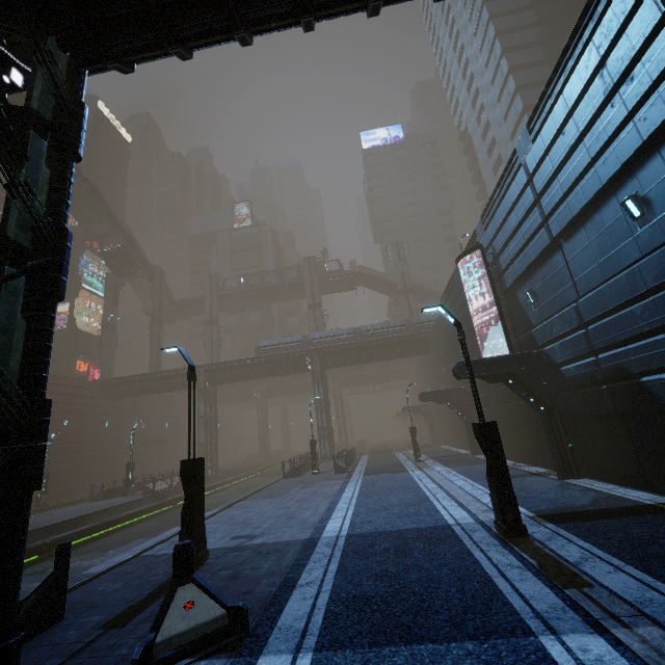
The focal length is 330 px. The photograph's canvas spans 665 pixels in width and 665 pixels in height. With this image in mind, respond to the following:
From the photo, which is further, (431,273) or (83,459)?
(431,273)

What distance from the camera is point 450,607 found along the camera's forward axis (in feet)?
16.3

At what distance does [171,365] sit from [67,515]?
63728 millimetres

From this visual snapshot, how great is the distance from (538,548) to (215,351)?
4934 centimetres

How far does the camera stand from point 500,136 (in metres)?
42.8

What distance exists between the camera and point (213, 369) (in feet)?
127

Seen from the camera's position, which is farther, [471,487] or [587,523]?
[471,487]

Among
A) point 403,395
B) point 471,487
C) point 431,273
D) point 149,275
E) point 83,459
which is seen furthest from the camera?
point 403,395

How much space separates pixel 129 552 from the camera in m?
11.5

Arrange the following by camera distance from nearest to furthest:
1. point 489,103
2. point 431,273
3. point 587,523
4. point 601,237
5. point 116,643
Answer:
1. point 116,643
2. point 587,523
3. point 601,237
4. point 489,103
5. point 431,273

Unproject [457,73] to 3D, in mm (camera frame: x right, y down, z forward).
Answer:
(20005, -41421, 53125)

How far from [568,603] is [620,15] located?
488 inches

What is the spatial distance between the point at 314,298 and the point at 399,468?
32941 millimetres

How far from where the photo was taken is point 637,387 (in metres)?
9.15

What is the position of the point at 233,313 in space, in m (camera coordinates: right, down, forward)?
(-19.47, -3.77, 65.25)

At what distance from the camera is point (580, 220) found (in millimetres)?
10680

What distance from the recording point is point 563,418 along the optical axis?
12852 millimetres

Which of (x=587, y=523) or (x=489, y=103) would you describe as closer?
(x=587, y=523)

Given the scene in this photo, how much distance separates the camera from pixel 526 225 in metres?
13.5

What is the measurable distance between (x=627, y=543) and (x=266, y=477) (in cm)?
3691

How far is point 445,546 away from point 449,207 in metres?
72.4

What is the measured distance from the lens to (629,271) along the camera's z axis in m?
8.84

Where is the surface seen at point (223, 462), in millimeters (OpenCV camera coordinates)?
(-21329, 25615, 65312)
